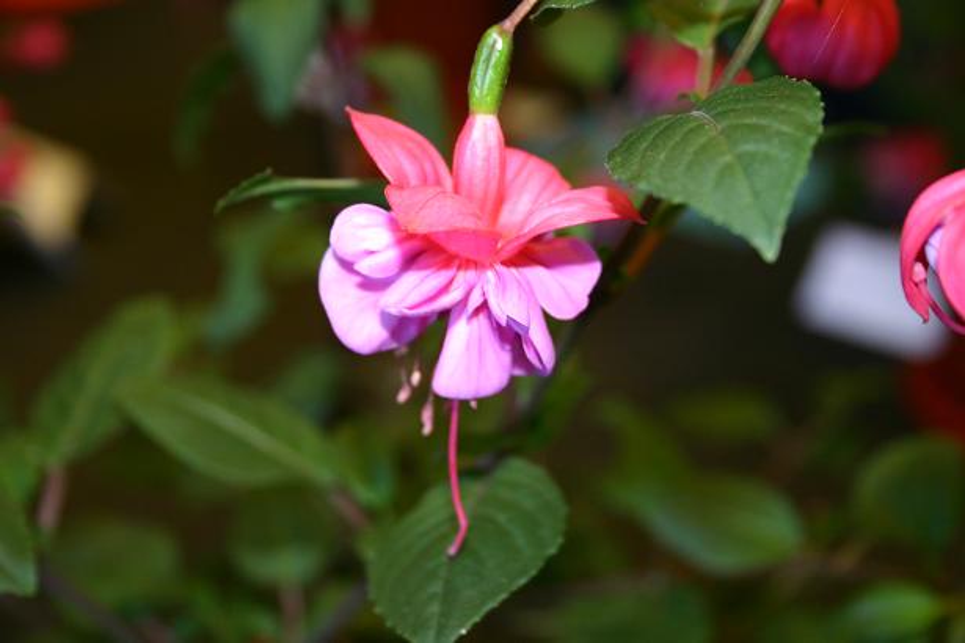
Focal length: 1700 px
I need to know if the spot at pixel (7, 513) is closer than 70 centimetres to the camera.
yes
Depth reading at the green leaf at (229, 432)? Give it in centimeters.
That's 33.8 centimetres.
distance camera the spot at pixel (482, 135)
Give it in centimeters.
That's 23.4 centimetres.
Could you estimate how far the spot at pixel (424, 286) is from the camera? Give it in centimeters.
23.3 centimetres from the camera.
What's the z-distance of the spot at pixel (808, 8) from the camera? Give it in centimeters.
Estimated at 24.7 centimetres.
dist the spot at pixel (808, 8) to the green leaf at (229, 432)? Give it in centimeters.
I'd say 15.0 centimetres.
